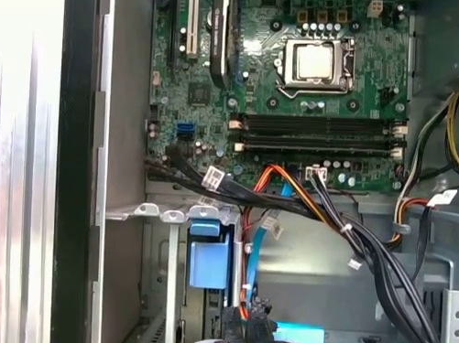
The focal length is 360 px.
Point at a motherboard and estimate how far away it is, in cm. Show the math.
Location: (280, 63)
Opposite edges: (152, 64), (408, 74)
Span in pixels = √((408 - 152)² + (74 - 64)²) = 256 px
True span ≈ 24.3 cm
Depth = focal length × true span / span in pixels = 360 × 24.3 / 256 = 34.2 cm
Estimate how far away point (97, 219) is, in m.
0.20
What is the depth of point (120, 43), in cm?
27.0
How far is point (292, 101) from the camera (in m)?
0.34
